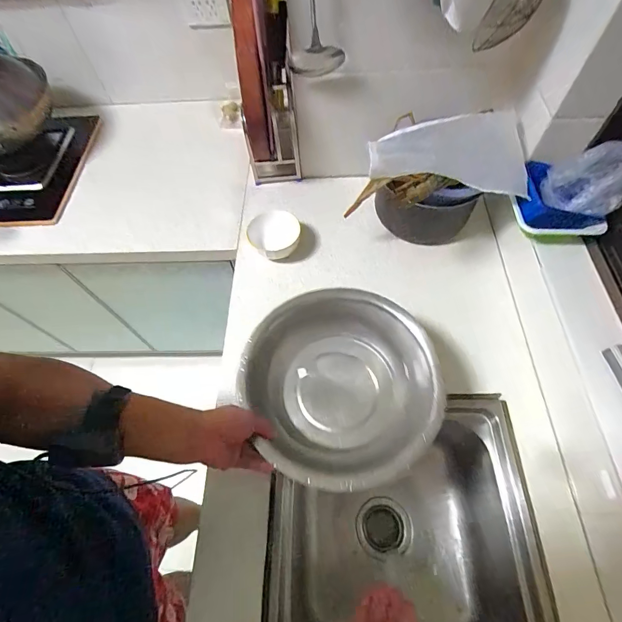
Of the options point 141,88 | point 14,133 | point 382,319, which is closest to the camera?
point 382,319

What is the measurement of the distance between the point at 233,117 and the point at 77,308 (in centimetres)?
81.3

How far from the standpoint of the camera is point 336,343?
64.3 cm

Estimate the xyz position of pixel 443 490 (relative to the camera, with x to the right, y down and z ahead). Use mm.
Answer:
(276, 374, 742)

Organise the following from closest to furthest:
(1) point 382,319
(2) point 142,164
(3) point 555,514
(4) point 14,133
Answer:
(1) point 382,319 < (3) point 555,514 < (4) point 14,133 < (2) point 142,164

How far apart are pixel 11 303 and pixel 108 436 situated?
1020mm

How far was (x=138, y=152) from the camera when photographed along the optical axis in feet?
4.254

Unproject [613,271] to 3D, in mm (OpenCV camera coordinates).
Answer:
(540, -70, 636)

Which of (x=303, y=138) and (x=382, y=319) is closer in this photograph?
(x=382, y=319)

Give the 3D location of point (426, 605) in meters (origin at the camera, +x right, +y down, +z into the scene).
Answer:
(0.205, 0.521, 0.631)

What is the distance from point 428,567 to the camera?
0.679 meters

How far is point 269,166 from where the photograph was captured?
0.896 meters

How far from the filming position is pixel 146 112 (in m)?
1.149

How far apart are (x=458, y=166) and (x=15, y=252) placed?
104.7cm

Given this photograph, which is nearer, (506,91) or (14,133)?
(506,91)

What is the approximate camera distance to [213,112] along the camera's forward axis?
1.082 meters

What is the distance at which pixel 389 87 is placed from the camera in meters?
0.672

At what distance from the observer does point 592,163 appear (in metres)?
0.628

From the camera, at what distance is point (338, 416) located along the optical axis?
0.607 m

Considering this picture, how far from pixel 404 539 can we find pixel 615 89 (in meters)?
0.883

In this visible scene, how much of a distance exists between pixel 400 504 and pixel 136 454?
0.563 meters

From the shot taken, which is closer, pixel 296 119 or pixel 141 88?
pixel 296 119

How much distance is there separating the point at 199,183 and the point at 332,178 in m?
0.649
